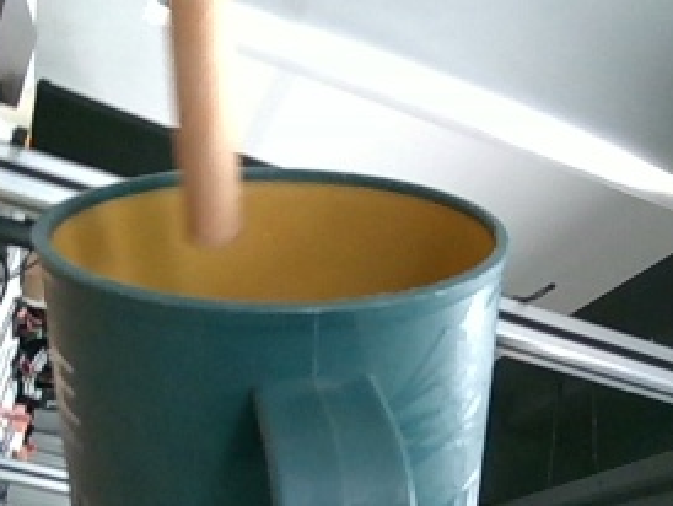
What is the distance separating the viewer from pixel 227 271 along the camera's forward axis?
0.654ft

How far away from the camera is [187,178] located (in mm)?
174

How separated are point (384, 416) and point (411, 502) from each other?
13 mm

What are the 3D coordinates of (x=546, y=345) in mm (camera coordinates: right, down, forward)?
(191, 84, 849)

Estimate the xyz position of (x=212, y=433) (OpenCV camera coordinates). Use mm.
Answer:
(-18, 26, 139)

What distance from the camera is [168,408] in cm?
14.0

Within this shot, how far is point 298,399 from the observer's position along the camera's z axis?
13.0 cm

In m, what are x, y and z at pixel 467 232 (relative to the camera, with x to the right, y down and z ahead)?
(0.026, -0.004, 0.186)

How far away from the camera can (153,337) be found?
13.7cm

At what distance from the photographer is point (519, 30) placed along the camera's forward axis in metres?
3.166

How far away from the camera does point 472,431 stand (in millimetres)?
148

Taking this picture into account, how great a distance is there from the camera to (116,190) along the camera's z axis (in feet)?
0.594

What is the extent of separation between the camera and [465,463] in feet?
0.484

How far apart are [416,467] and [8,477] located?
1744 mm

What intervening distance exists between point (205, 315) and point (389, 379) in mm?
27
